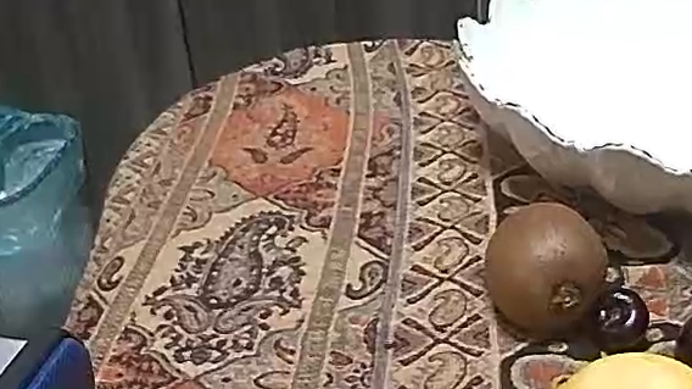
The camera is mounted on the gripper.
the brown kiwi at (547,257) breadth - 56 mm
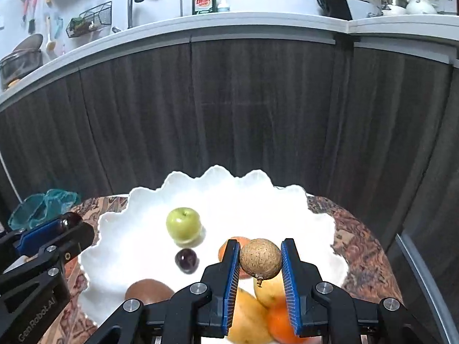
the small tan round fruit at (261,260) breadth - 22 mm
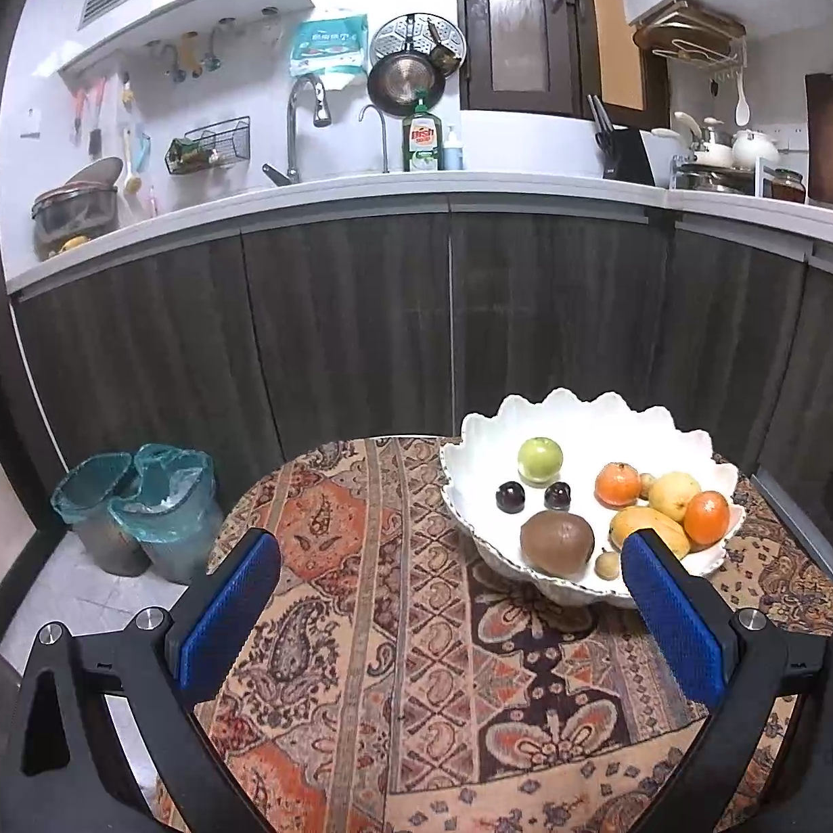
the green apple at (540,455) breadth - 46 mm
